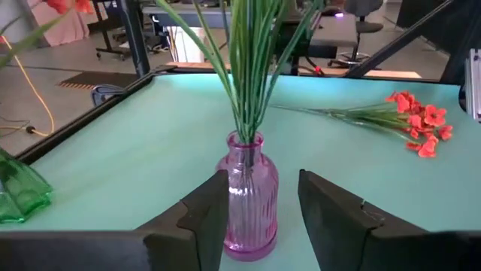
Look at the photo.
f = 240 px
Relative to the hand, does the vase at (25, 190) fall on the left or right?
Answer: left
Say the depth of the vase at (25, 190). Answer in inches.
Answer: 11
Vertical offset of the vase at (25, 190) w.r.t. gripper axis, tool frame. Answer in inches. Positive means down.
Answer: 4
